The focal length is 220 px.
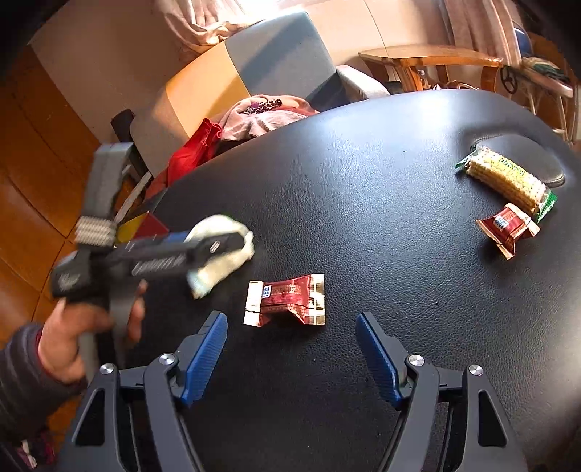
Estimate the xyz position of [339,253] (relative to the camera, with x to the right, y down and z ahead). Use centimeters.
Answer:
(4.1, 0.0, 18.2)

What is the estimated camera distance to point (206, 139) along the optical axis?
661mm

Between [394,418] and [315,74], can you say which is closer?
[394,418]

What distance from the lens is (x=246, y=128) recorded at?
1.784 ft

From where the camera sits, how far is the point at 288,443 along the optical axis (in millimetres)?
108

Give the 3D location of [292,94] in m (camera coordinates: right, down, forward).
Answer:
(0.012, -0.653, 0.747)

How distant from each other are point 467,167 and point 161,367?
275 millimetres

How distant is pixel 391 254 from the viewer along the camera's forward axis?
0.522 feet

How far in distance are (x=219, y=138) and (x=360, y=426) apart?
2.349 ft

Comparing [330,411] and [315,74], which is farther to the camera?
[315,74]

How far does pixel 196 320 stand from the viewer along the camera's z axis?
20.9cm

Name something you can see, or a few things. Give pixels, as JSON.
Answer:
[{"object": "corn-pattern packet", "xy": [508, 179]}]

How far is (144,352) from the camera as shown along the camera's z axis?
0.22m

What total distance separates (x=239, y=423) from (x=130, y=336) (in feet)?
0.37

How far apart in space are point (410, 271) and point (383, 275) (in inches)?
0.80

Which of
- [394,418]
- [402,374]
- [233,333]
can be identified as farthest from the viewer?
[233,333]

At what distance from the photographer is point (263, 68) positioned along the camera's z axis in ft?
2.23

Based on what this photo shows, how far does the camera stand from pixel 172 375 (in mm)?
65
